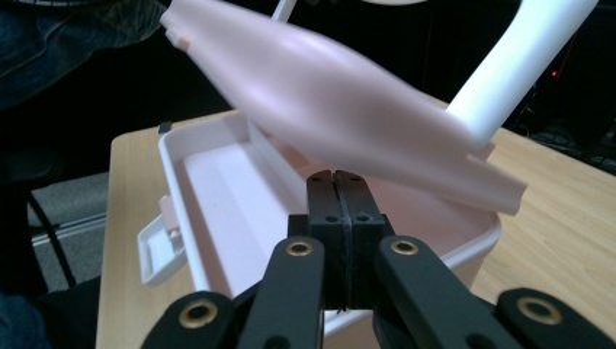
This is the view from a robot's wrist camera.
Looking at this photo, what's the depth of the surface at (570,202) in m?
About 0.367 m.
Does the gap between the lens and the surface at (562,287) exceed 0.22 m? Yes or no?
Yes.
How far away from the viewer does the surface at (545,265) sit in m?
About 0.296 m.
Looking at this photo, would you say the surface at (485,290) is nearer to the camera than the surface at (53,169)? Yes or no?
Yes.
How far does the camera sit from the surface at (465,176) in m?
About 0.115 m.
Range to the surface at (371,89) in m?
About 0.076 m.
